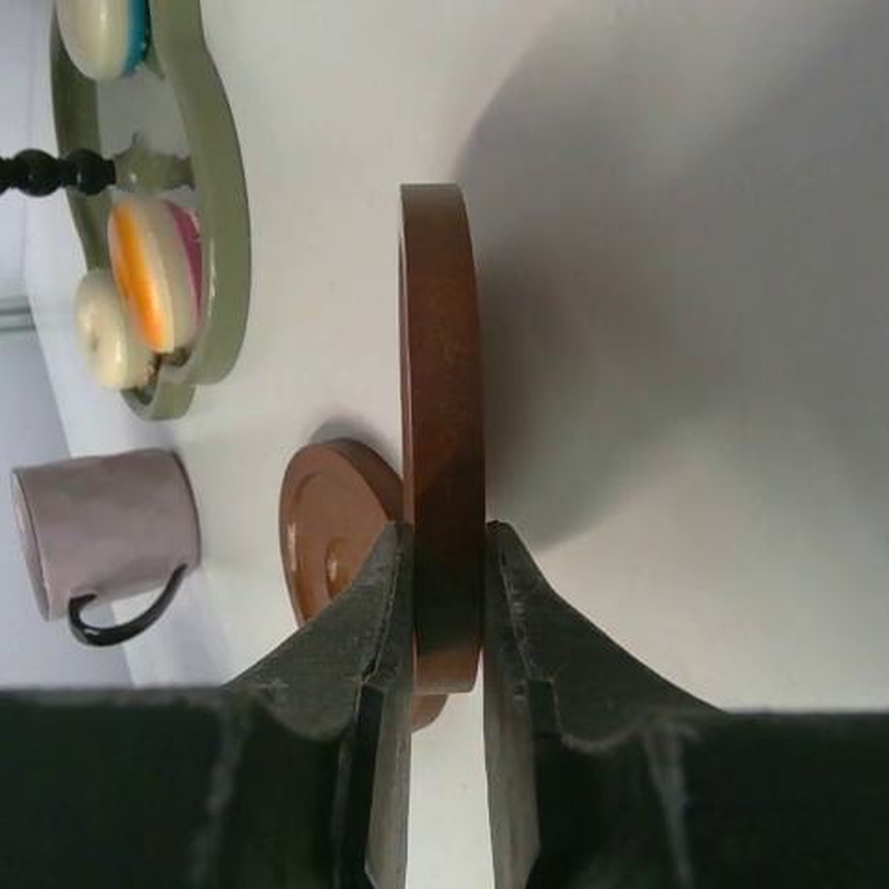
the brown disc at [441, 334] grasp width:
1.2 centimetres
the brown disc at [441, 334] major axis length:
8.5 centimetres
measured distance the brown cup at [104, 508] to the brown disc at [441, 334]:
36.9 centimetres
